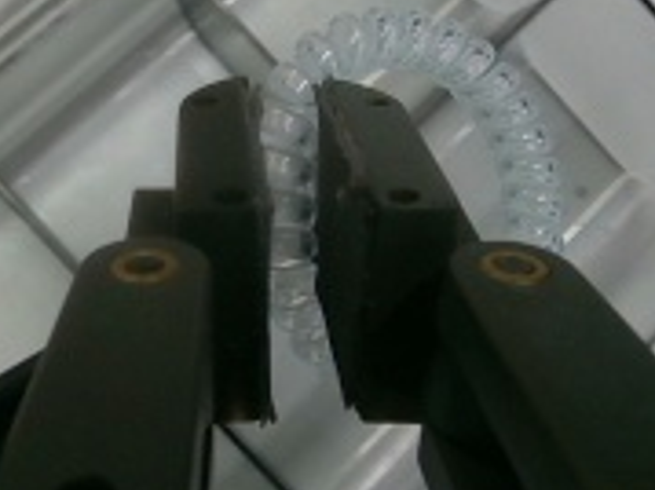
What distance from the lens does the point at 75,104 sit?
176 millimetres

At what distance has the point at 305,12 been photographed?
0.636 ft

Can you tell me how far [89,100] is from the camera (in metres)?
0.18

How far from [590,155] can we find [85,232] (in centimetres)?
12.8

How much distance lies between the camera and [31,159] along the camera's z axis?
0.17 metres

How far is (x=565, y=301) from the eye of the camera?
78 mm

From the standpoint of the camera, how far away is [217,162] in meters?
0.09

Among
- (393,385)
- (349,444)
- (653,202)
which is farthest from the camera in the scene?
(653,202)

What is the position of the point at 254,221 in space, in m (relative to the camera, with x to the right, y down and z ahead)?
(-0.008, -0.003, 0.086)

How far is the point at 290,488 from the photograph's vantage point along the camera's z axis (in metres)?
0.19

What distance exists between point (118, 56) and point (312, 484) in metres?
0.11

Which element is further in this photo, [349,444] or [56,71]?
[349,444]

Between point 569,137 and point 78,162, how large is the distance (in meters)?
0.12

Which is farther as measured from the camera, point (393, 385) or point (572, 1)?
point (572, 1)

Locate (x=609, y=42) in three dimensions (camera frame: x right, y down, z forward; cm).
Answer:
(6.2, -4.5, 18.3)

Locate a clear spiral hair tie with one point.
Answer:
[459, 85]

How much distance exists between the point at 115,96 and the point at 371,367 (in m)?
0.11

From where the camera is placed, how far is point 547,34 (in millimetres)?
196
